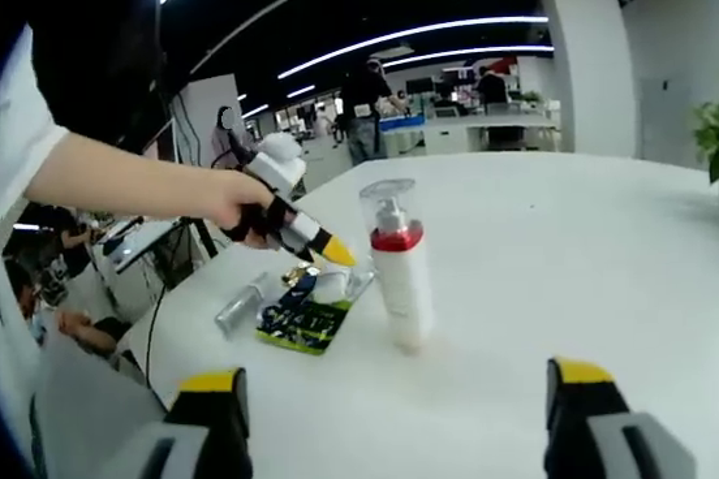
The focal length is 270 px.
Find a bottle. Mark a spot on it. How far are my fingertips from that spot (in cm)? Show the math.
Where the fingertips would meet: pixel (418, 357), depth ≈ 12.8 cm
Bottle: pixel (396, 231), depth ≈ 21.2 cm
Ahead = object depth - fingertip depth = 21.2 - 12.8 = 8.4 cm
Right of the fingertips ≈ -1.1 cm
Down from the fingertips ≈ -6.7 cm
Straight-line distance = sqrt(ahead^2 + right^2 + down^2) = sqrt(8.4^2 + (-1.1)^2 + (-6.7)^2) = 10.8 cm
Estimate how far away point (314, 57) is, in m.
4.148
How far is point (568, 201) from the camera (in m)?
0.504
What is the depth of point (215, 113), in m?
3.476
